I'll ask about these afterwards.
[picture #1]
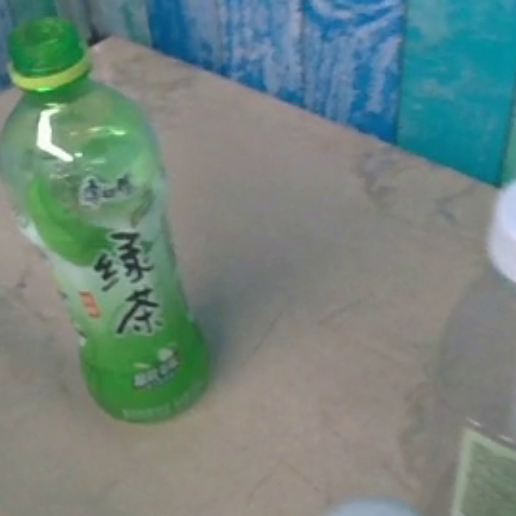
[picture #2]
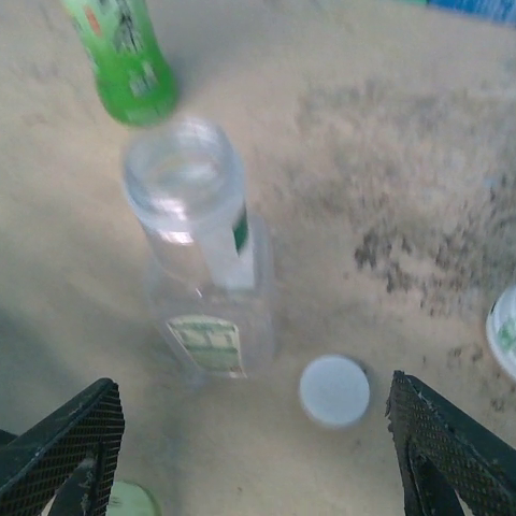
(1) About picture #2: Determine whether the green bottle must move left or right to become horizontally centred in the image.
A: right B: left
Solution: A
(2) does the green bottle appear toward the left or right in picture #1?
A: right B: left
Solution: B
